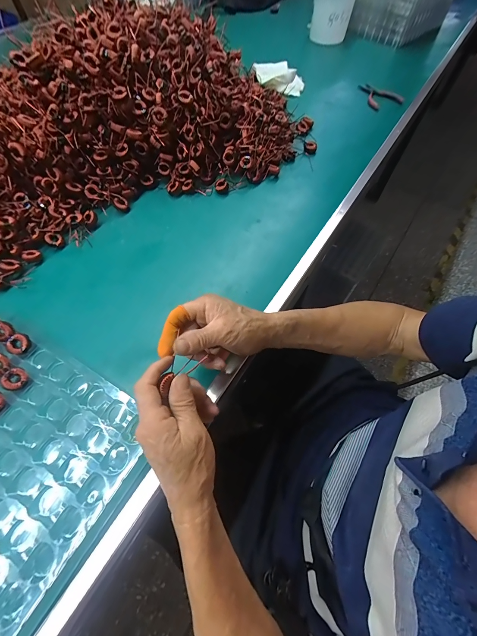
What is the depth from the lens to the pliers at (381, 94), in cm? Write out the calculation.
Opposite edges: (357, 87), (403, 102)
Physical size across the view ~ 12.5 cm
Apparent size = sqrt((403 - 357)**2 + (102 - 87)**2) = 48 px
Focal length ~ 280 px
Depth = focal length * physical size / apparent size = 280 * 12.5 / 48 = 72.9 cm
